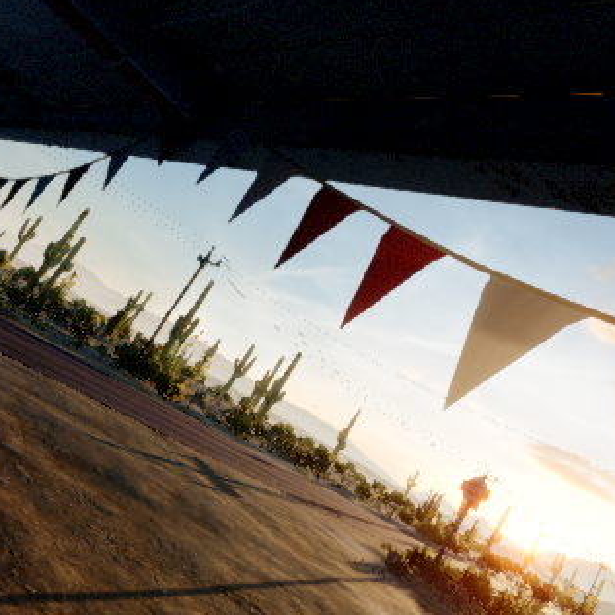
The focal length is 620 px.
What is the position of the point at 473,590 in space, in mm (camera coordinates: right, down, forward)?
(7799, 13228, 28987)

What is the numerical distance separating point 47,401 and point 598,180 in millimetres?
15372

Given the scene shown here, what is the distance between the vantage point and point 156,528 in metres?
11.3

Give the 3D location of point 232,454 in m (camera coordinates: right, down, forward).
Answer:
(-3.19, 6.31, 26.85)

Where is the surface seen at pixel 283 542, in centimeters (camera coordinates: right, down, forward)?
(-61, 609, 1623)

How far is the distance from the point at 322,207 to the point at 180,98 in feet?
5.21

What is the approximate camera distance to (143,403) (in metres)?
25.1

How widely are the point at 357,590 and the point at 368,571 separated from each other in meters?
4.35

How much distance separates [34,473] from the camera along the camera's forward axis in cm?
1027

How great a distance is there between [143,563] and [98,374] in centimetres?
1734

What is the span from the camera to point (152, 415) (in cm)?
2337

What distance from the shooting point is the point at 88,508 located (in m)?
10.3

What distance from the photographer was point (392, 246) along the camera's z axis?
1933 millimetres

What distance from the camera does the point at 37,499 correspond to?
942 centimetres

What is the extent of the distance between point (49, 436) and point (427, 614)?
12778mm

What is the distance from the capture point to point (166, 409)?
28.5 meters

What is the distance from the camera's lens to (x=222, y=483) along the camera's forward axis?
19.0 m

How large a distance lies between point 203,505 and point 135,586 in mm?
6233
